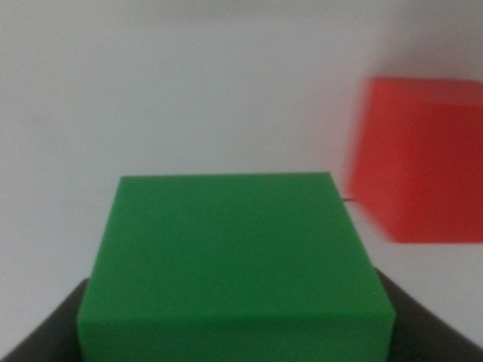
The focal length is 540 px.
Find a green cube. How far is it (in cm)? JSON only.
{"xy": [236, 276], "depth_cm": 10.2}
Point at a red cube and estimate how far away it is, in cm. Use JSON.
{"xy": [451, 159], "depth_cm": 17.1}
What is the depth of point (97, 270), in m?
0.10
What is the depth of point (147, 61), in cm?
20.0
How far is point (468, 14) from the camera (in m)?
0.21
